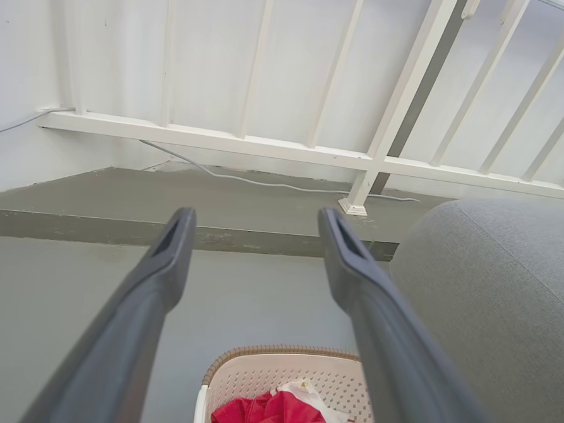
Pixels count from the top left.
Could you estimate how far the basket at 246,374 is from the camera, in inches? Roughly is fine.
17 inches
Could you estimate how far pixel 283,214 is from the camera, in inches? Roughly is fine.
34 inches
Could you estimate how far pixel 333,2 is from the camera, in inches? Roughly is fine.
33 inches
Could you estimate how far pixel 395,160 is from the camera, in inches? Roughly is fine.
35 inches
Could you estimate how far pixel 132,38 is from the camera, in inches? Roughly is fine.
27 inches
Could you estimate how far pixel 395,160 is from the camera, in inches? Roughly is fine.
35 inches
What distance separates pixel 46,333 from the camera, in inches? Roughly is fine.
19 inches
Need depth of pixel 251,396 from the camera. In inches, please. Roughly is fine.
18 inches
